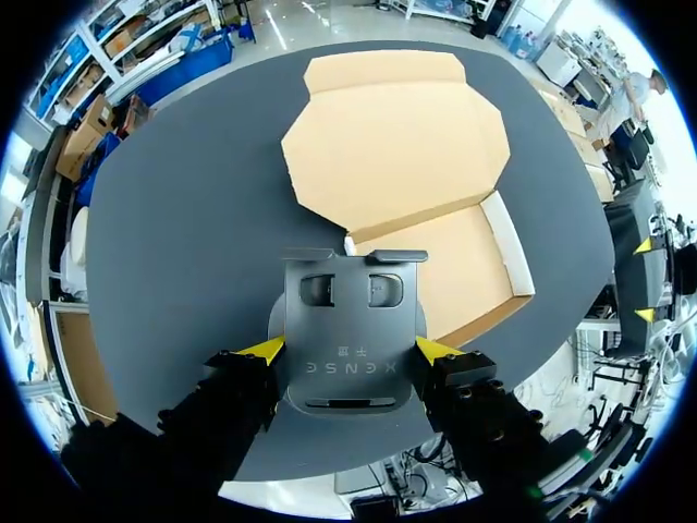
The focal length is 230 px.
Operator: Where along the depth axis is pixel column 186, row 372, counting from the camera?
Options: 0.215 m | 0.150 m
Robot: 0.215 m
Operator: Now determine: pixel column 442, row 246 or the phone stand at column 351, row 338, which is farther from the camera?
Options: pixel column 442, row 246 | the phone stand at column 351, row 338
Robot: pixel column 442, row 246
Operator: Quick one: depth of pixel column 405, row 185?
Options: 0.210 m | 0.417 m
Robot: 0.210 m
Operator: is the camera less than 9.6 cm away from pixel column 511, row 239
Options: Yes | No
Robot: No
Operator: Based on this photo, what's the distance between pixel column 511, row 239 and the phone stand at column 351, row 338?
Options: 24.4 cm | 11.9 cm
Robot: 24.4 cm
